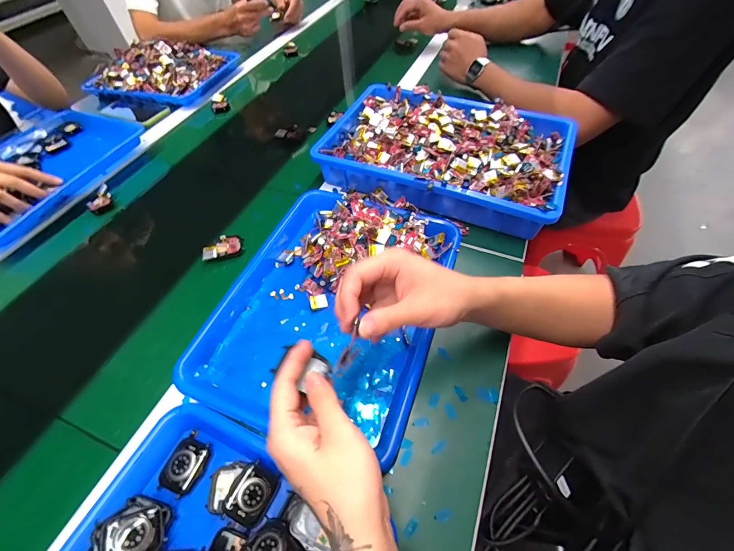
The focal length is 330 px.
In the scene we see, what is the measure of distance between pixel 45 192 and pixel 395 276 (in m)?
0.61

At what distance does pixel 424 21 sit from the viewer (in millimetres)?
756

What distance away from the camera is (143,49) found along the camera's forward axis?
2.582 feet

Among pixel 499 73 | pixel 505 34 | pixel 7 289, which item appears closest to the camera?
pixel 7 289

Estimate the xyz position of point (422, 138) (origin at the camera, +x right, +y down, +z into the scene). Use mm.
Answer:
(92, -229, 544)

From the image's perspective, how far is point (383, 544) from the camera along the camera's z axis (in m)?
0.20

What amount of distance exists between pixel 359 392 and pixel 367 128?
0.43 m

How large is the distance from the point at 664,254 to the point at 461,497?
2127 millimetres

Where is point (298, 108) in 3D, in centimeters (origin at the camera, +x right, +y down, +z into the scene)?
(-30.5, -73.9, 144.7)

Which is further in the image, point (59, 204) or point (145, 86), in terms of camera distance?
point (145, 86)

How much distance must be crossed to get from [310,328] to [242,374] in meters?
0.09

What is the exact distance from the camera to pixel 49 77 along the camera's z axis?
0.67m

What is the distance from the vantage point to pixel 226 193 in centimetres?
157.8

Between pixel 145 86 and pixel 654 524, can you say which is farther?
pixel 145 86

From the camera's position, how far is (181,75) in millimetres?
756

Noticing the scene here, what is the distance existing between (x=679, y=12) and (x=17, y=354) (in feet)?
4.53

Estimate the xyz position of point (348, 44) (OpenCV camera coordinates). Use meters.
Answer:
(-0.070, -0.864, 1.217)

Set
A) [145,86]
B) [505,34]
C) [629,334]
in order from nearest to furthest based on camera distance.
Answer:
[629,334] < [145,86] < [505,34]

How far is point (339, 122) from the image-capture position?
584 mm

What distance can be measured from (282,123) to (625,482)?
136.0 cm

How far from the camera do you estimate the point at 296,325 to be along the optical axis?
1.302 ft

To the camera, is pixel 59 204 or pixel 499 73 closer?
pixel 59 204

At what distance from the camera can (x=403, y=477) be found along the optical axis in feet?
1.01
